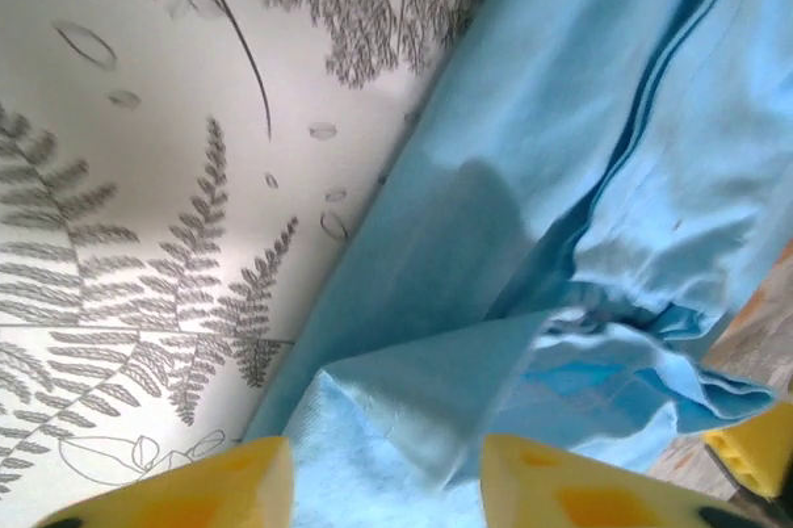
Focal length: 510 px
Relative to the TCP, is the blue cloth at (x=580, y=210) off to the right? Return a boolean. True
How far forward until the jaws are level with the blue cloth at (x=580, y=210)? Around 0.071 meters.
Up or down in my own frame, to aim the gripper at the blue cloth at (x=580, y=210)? Up.
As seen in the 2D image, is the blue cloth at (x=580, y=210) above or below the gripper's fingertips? Above.
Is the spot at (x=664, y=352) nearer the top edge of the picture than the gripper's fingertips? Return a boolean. True.
